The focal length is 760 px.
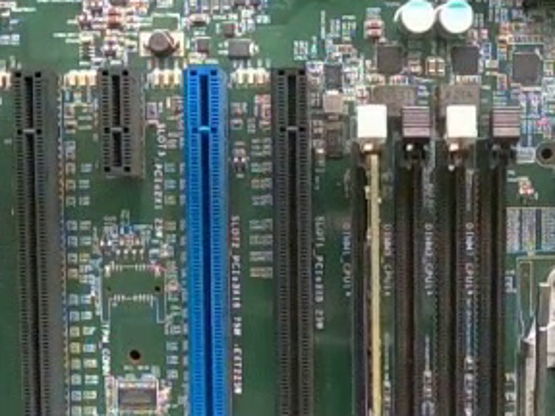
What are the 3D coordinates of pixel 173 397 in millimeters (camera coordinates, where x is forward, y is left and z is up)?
(192, 26, -47)

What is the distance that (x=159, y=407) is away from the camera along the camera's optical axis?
19.3 cm

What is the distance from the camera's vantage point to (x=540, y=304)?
6.62 inches

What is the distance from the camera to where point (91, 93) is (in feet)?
0.624

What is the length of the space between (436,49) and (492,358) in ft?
0.254

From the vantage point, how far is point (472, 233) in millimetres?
184

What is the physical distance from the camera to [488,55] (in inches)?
7.25

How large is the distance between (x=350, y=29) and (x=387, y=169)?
0.035m

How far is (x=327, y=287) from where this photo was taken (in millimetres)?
188

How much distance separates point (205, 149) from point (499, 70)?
74mm

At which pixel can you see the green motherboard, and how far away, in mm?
(140,256), 191 mm

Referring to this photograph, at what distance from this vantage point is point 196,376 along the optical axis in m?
0.184

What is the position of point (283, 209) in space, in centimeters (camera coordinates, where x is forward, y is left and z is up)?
(18.5, -0.2, 0.0)

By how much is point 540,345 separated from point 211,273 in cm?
7.8

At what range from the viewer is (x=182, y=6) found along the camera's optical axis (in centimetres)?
18.8

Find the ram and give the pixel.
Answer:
(378,297)
